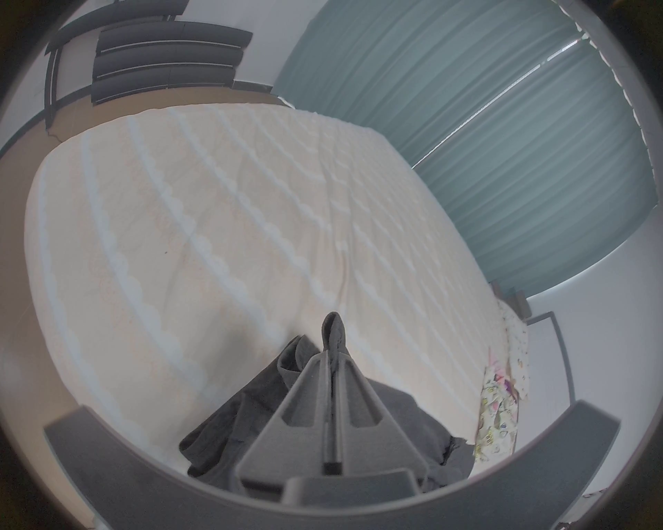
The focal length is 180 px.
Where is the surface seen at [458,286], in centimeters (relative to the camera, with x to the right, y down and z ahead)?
(45.5, 7.8, 54.9)

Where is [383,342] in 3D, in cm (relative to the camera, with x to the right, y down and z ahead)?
(7.6, 11.1, 23.9)

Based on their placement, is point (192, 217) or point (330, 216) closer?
point (192, 217)

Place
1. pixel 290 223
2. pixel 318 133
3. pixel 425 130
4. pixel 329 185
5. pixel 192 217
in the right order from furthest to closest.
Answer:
pixel 425 130
pixel 318 133
pixel 329 185
pixel 290 223
pixel 192 217

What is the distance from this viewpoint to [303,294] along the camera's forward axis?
0.200m

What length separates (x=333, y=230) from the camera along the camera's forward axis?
10.78 inches

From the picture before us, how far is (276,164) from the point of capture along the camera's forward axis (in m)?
0.274

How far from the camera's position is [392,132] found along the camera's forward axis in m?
1.190

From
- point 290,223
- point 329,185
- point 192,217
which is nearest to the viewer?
point 192,217

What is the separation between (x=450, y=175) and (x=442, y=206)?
265 millimetres

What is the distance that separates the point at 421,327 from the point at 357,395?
1.002 ft

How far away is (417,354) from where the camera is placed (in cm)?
27.4

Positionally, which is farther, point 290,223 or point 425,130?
point 425,130

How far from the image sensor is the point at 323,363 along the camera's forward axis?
80 mm

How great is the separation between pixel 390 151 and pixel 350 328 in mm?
989

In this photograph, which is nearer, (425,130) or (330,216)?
(330,216)

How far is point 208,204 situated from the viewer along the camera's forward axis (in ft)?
0.571

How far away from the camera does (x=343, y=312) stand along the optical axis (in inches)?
8.67

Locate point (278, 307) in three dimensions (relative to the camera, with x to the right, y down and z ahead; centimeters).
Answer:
(-5.3, 4.4, 17.6)

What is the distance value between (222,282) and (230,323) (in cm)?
3.9

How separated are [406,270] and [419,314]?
0.093 m

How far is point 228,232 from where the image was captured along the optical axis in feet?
0.580

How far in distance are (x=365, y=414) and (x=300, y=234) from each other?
0.212 m
